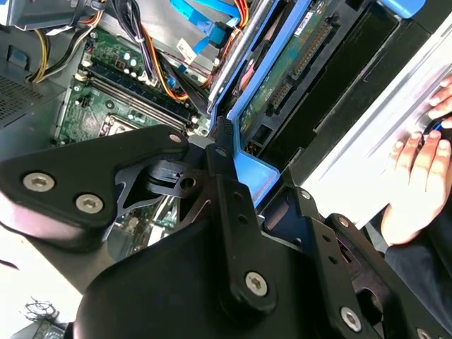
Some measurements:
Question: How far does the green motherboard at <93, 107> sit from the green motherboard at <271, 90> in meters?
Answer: 0.31 metres

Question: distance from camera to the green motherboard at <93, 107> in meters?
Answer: 0.37 metres

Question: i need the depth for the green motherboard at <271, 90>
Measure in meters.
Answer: 0.13 metres

